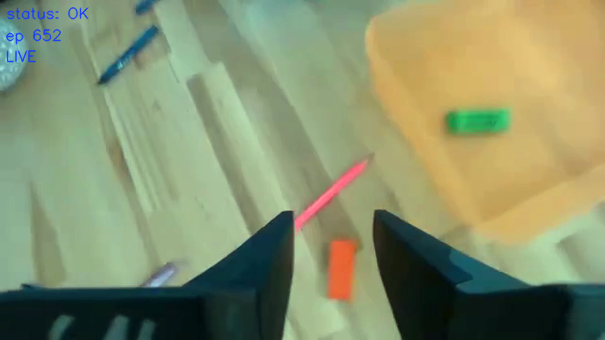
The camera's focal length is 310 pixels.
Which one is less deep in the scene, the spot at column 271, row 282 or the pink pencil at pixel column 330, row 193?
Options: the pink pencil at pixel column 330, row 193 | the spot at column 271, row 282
the spot at column 271, row 282
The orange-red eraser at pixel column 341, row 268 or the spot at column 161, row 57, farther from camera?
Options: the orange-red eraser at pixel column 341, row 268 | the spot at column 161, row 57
the spot at column 161, row 57
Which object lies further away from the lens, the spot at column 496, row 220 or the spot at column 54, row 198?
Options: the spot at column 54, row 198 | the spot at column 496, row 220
the spot at column 54, row 198
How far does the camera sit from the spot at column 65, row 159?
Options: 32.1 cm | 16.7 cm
32.1 cm
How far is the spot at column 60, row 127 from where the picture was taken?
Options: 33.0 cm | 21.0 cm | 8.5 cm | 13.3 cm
33.0 cm
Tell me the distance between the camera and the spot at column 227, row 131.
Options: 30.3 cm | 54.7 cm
30.3 cm
